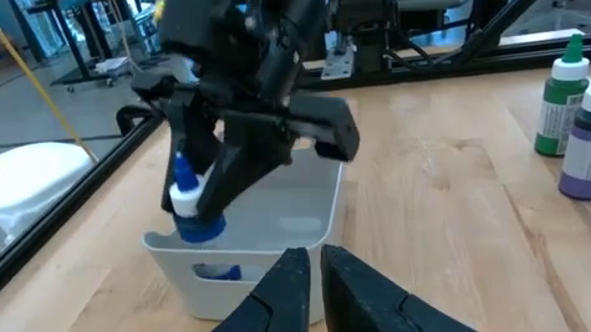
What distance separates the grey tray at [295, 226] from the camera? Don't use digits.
forty-one centimetres
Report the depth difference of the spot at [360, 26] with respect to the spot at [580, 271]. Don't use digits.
thirty-six centimetres
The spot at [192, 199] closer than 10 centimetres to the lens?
no
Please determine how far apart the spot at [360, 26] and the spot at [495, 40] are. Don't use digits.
twenty-two centimetres
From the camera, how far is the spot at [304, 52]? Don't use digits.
thirty centimetres
